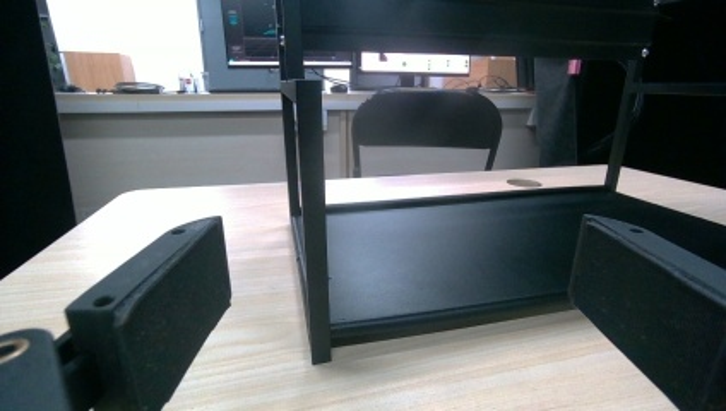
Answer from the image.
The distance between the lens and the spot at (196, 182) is 152 cm.
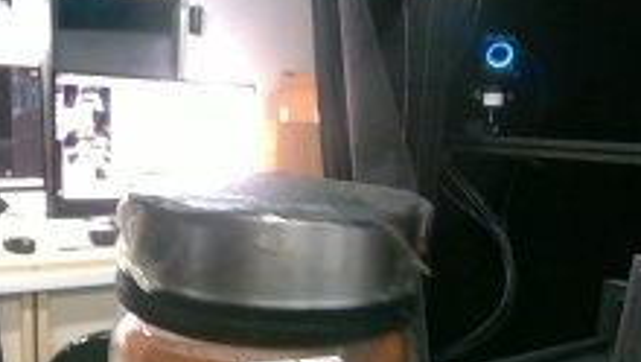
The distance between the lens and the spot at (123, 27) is 344 cm.
